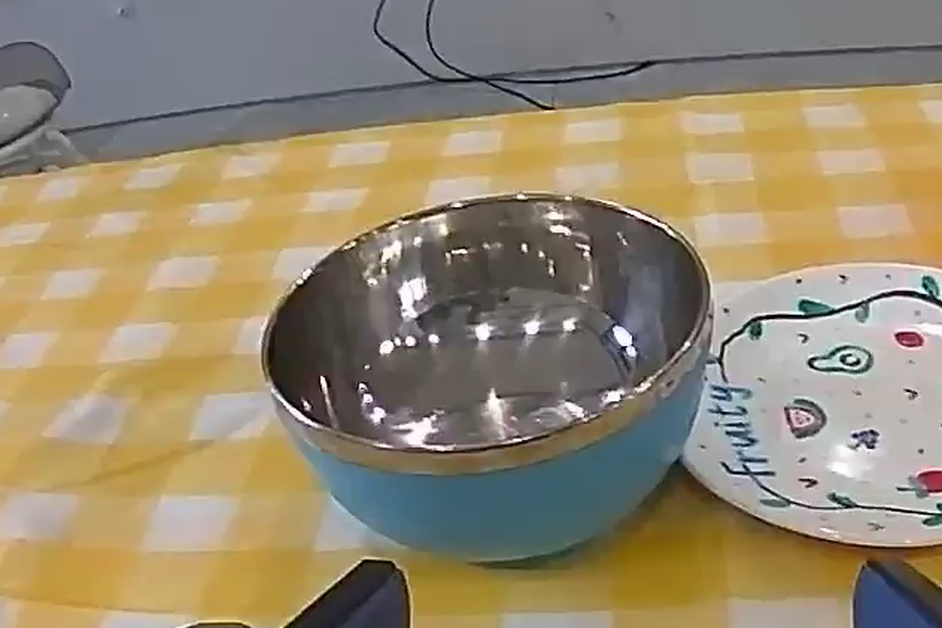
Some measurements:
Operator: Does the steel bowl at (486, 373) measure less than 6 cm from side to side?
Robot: nope
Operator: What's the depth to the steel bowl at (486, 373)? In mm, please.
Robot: 344 mm.
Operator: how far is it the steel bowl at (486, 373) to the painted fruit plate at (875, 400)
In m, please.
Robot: Roughly 0.127 m in a straight line.
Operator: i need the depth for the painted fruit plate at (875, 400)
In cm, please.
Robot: It's 36.2 cm away.
